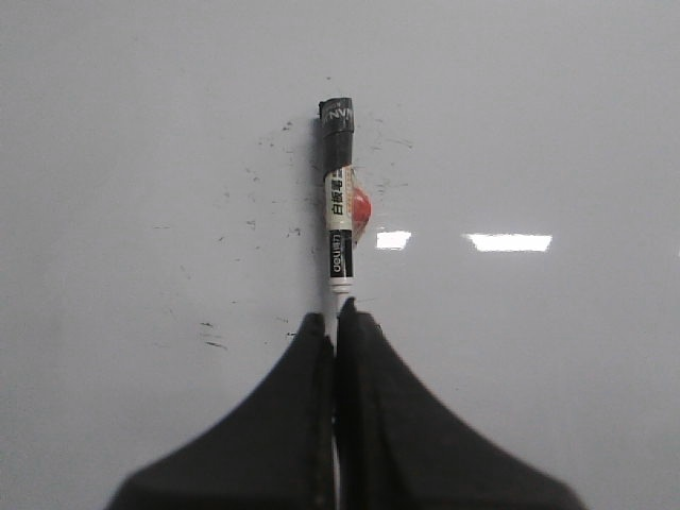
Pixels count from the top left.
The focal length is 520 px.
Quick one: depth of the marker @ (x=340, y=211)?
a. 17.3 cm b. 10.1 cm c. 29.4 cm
c.
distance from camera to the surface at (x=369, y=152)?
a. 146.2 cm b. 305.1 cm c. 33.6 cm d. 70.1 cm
c.
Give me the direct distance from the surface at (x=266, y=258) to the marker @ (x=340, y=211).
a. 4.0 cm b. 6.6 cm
b.
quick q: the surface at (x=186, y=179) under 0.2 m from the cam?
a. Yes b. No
b.
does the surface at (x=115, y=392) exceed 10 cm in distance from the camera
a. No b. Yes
b.
